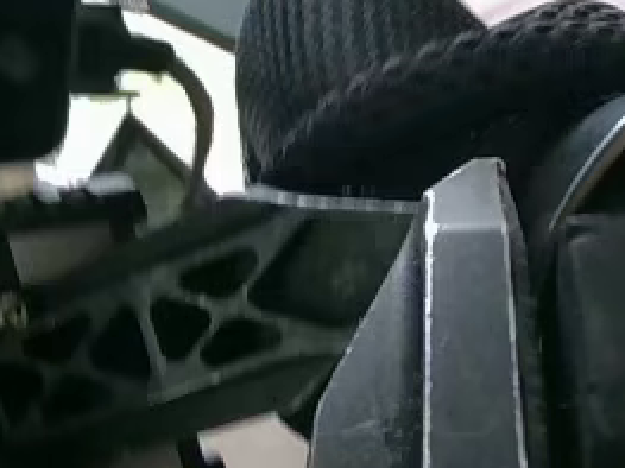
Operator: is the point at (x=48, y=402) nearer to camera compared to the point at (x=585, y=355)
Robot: nope
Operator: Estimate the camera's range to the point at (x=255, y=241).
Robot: about 117 mm
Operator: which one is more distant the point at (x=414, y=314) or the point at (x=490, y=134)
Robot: the point at (x=490, y=134)
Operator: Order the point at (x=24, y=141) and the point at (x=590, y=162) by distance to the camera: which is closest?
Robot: the point at (x=590, y=162)
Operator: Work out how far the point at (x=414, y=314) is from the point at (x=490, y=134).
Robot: about 41 mm
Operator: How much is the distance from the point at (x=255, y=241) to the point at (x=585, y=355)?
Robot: about 60 mm
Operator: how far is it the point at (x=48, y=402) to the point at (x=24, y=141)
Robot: about 51 mm
